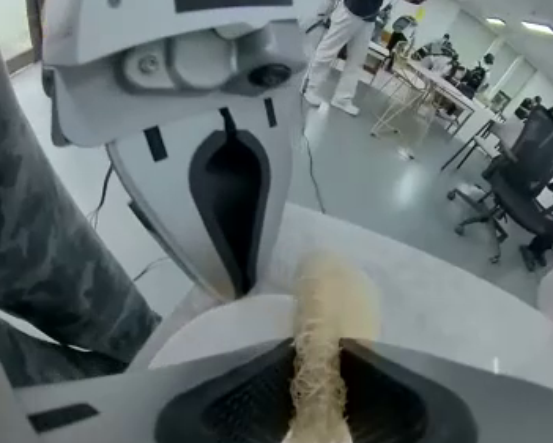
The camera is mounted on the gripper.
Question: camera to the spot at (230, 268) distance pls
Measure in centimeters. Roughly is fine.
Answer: 12 cm.

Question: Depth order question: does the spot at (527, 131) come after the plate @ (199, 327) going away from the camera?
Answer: Yes.

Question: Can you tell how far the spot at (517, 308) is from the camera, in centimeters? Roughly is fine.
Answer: 19 cm.

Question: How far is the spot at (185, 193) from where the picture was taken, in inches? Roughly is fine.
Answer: 4 in.

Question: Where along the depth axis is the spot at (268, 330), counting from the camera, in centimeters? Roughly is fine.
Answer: 14 cm.

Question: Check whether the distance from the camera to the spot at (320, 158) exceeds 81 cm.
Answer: Yes.

